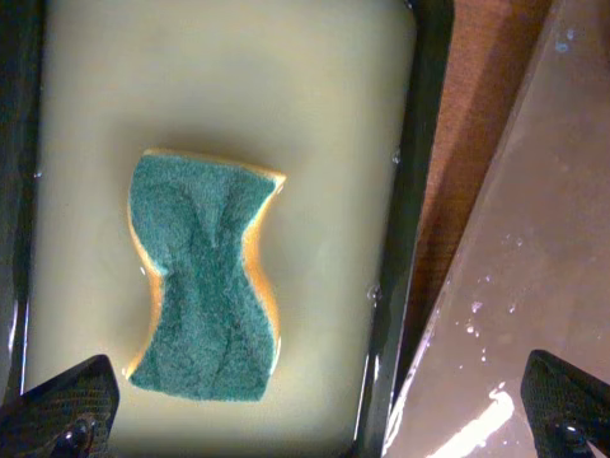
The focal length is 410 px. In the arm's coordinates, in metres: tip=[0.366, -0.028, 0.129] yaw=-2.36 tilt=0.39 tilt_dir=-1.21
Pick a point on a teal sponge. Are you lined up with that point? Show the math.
Teal sponge: at (206, 274)
Spot straight below the gripper: (280, 267)
Gap right in the picture ≈ -0.037 m
Gap up in the picture ≈ 0.003 m
Picture right, in the arm's axes = (cos(yaw), sin(yaw)) = (cos(-2.36), sin(-2.36)) = (-0.710, -0.704)
Picture up, in the arm's axes = (-sin(yaw), cos(yaw)) = (0.704, -0.710)
Move = gap right × picture right + gap up × picture up = -0.037 × (-0.710, -0.704) + 0.003 × (0.704, -0.710) = (0.028, 0.024) m
Goal = tip + move = (0.366, -0.028) + (0.028, 0.024) = (0.394, -0.004) m
Length of the move = √(0.028² + 0.024²) = 0.037 m
Lined up (within 0.02 m)? 0.037 ≥ 0.02, so no
